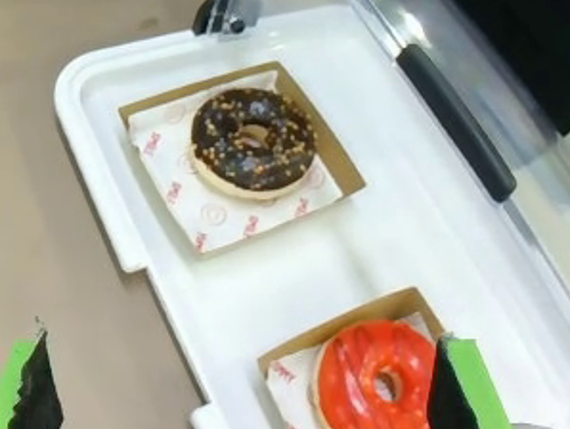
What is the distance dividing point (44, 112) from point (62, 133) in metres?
0.02

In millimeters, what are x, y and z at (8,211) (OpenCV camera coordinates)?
(-192, 0, 456)

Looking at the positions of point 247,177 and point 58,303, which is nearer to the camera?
point 58,303

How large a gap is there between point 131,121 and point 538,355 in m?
0.36

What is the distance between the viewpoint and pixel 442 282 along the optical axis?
51.8 centimetres

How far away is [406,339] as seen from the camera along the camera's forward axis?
0.45 meters

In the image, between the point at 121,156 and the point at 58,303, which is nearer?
the point at 58,303

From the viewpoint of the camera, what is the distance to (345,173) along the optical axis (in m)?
0.52

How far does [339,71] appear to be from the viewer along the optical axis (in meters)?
0.59

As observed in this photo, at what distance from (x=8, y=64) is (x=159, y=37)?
12.5 centimetres

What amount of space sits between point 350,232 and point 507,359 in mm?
155

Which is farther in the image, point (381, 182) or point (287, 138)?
point (381, 182)

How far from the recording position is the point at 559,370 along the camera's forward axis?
509 millimetres

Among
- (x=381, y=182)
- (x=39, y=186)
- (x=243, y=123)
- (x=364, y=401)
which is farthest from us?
(x=381, y=182)

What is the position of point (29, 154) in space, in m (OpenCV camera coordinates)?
(-0.187, -0.043, 0.482)

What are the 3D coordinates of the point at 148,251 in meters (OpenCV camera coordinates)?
(-0.091, 0.026, 0.457)

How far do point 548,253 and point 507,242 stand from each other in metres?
0.22

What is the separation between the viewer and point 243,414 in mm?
426

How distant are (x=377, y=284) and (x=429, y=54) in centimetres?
18.9

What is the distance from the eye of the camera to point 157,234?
0.47m

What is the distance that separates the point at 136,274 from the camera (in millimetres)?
462

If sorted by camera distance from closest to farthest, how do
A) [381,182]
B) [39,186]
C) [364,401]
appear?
[364,401] → [39,186] → [381,182]

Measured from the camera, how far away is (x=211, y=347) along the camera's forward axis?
1.461 ft
